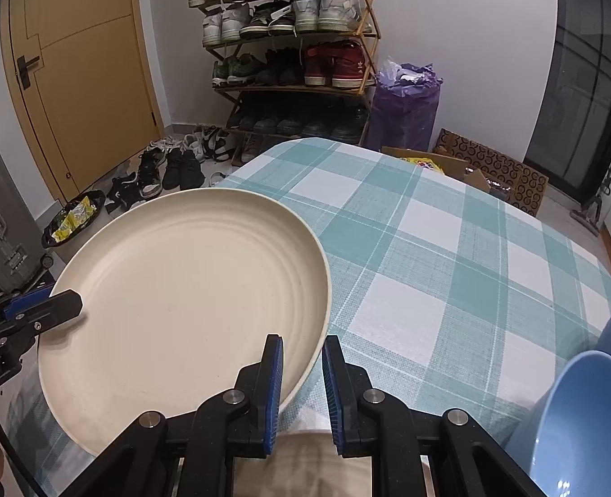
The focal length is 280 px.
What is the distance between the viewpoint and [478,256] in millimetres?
284

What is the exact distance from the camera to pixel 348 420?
0.066 meters

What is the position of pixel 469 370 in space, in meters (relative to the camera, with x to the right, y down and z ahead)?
(0.142, 0.101, 0.189)

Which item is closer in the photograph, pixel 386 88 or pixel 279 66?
pixel 386 88

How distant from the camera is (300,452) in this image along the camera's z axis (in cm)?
13.7

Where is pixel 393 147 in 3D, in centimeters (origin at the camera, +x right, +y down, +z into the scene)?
(27.6, -32.2, 80.1)

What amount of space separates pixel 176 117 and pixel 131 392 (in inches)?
82.45

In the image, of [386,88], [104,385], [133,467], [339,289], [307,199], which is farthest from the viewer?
[386,88]

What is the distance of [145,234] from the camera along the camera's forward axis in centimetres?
20.0

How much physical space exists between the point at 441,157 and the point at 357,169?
21.25 inches

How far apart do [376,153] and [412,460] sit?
46.8 centimetres

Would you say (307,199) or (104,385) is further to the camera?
(307,199)

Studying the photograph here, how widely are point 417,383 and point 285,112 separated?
1133 mm

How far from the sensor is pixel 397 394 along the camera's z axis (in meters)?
0.181

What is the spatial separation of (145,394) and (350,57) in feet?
3.176

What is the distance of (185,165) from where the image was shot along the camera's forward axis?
3.934 ft

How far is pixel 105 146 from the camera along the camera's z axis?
1370mm

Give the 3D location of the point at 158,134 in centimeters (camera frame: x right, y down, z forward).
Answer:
(-106.8, -86.3, 170.6)

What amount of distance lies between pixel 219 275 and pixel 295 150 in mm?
340

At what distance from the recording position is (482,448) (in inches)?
1.83

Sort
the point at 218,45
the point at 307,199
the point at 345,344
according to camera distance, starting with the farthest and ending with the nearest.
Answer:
the point at 218,45 > the point at 307,199 > the point at 345,344

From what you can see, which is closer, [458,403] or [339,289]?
[458,403]

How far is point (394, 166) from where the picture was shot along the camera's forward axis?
0.420 m
